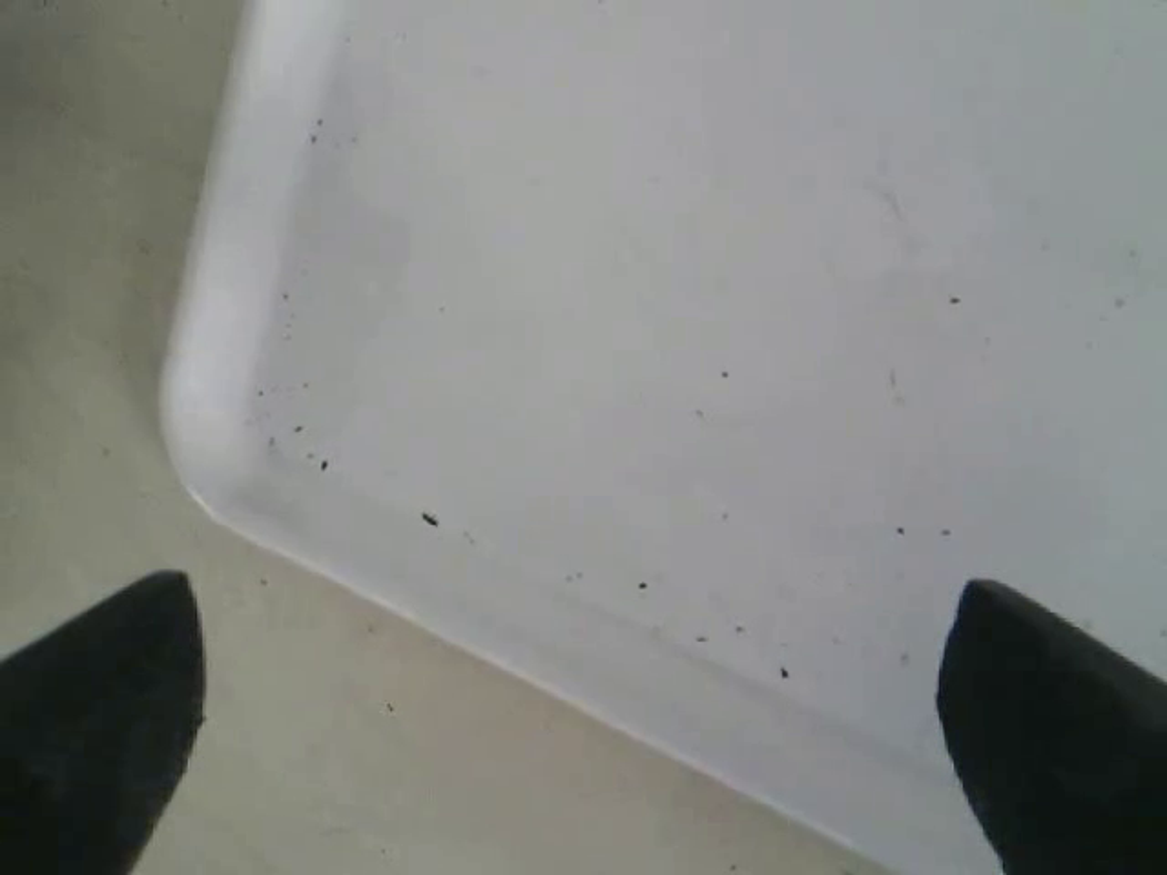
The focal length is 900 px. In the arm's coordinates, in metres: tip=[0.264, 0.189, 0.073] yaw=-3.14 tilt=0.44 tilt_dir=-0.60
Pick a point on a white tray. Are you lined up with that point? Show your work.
White tray: pixel (743, 319)
Where the gripper would land: (699, 517)
Offset right in the image: about 0.007 m
Offset up in the image: about 0.042 m
Image right, in the arm's axes = (cos(yaw), sin(yaw)) = (cos(-3.14), sin(-3.14)) = (-1.000, -0.002)
Image up, in the arm's axes = (-sin(yaw), cos(yaw)) = (0.002, -1.000)
Move = offset right * image right + offset up * image up = 0.007 * (-1.000, -0.002) + 0.042 * (0.002, -1.000) = (-0.007, -0.042) m
Goal = tip + move = (0.264, 0.189) + (-0.007, -0.042) = (0.257, 0.147) m
Length of the move = sqrt((-0.007)^2 + (-0.042)^2) = 0.043 m
Lined up (within 0.02 m)? 0.043 >= 0.02, so no
